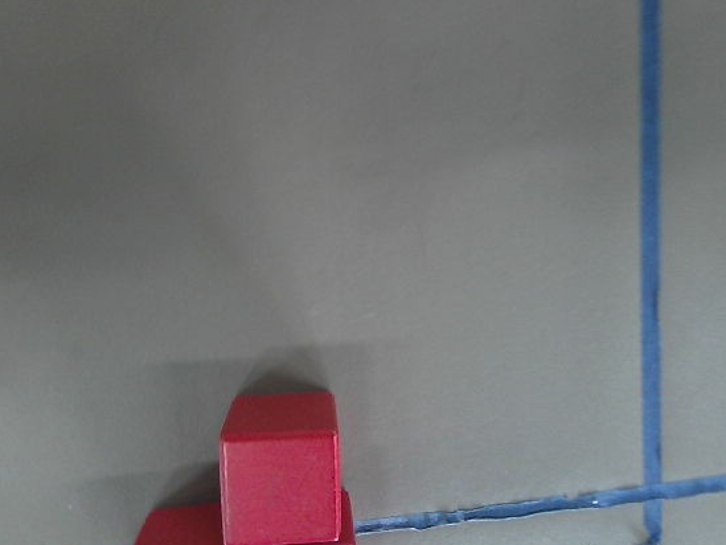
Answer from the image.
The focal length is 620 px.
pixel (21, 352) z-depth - 29.2 centimeters
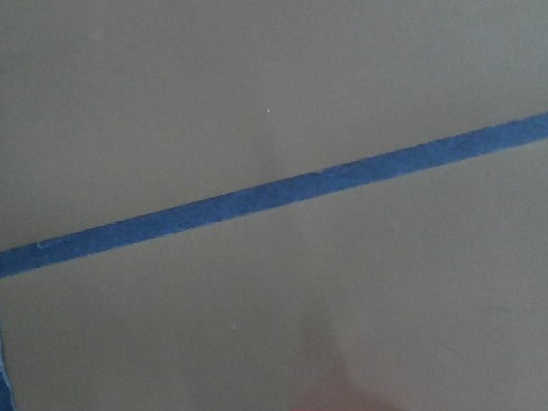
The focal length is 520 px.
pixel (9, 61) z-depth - 21.7 centimeters
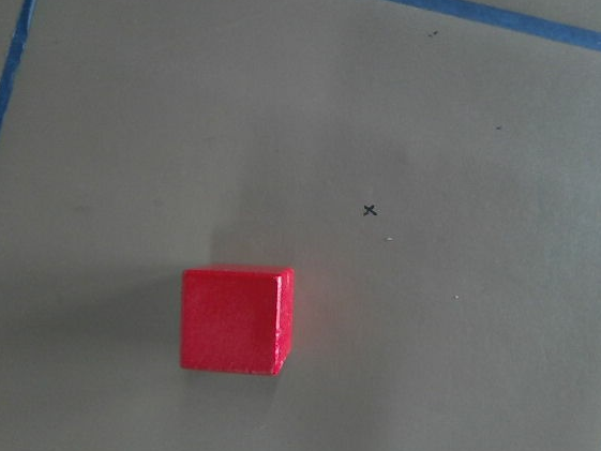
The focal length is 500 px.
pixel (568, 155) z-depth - 27.5 centimeters
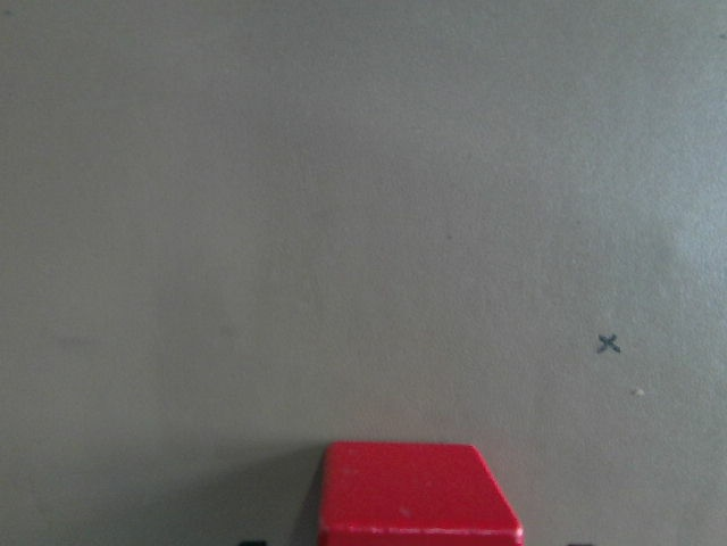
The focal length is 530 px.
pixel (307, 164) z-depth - 17.1 centimeters
